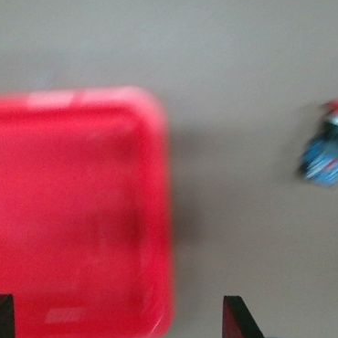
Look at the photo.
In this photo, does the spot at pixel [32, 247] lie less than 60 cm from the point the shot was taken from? yes
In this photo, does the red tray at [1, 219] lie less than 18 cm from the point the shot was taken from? no
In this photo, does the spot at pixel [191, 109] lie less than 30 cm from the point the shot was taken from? no
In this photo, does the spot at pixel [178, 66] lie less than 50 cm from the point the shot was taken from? yes
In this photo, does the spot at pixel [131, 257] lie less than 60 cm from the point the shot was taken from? yes
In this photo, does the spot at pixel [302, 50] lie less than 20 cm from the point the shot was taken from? no
